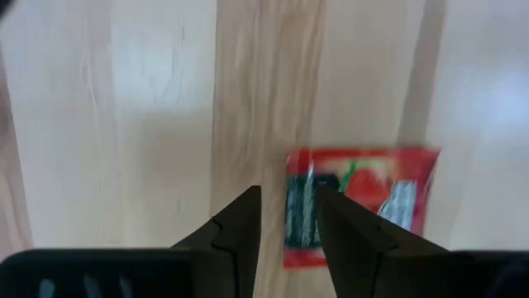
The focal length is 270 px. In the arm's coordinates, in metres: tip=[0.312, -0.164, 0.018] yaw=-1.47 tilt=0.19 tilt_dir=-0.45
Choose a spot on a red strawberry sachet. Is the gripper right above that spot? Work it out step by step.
Red strawberry sachet: pixel (381, 176)
Where the gripper would land: (281, 181)
Offset right in the image ≈ 0.051 m
Offset up in the image ≈ 0.002 m
Image right, in the arm's axes = (cos(yaw), sin(yaw)) = (cos(-1.47), sin(-1.47)) = (0.101, -0.995)
Image up, in the arm's axes = (-sin(yaw), cos(yaw)) = (0.995, 0.101)
Move = offset right × image right + offset up × image up = 0.051 × (0.101, -0.995) + 0.002 × (0.995, 0.101) = (0.007, -0.051) m
Target = tip + move = (0.312, -0.164) + (0.007, -0.051) = (0.319, -0.215) m
Distance to move = √(0.007² + (-0.051)²) = 0.051 m
Lined up (within 0.02 m)? 0.051 ≥ 0.02, so no
